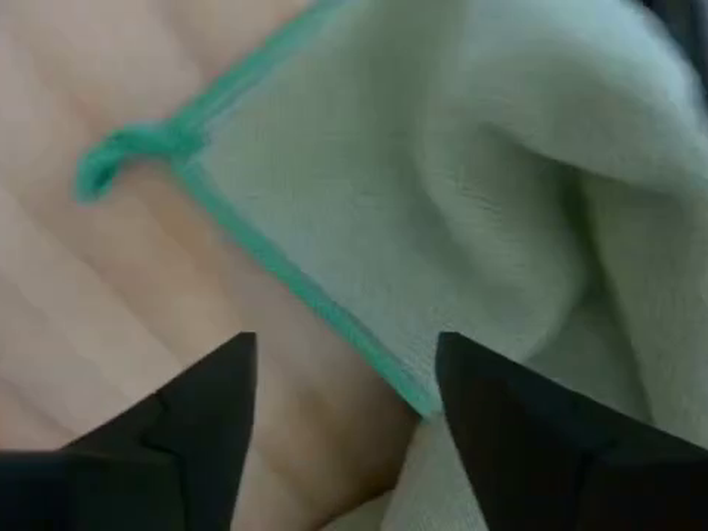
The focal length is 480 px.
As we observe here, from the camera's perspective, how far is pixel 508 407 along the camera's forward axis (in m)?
0.080

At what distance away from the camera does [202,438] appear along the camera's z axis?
0.066 meters

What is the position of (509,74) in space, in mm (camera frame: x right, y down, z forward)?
(40, -49, 128)

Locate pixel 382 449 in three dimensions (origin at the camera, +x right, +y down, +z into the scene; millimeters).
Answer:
(10, 69, 181)

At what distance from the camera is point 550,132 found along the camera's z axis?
130 mm

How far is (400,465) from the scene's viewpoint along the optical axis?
0.187 meters

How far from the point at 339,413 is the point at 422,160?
3.59 inches

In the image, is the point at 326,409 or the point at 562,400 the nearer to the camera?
the point at 562,400

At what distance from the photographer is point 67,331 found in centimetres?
12.5

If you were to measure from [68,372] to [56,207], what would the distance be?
0.153 feet

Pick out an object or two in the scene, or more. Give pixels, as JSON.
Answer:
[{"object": "pale green towel", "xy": [506, 192]}]

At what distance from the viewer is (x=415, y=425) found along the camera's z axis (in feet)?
0.610

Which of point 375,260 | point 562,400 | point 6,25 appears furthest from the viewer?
point 375,260

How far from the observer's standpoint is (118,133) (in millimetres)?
119

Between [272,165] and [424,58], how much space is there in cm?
5.3

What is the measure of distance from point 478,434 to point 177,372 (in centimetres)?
9.2

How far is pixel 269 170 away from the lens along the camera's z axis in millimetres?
138

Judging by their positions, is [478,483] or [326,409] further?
[326,409]
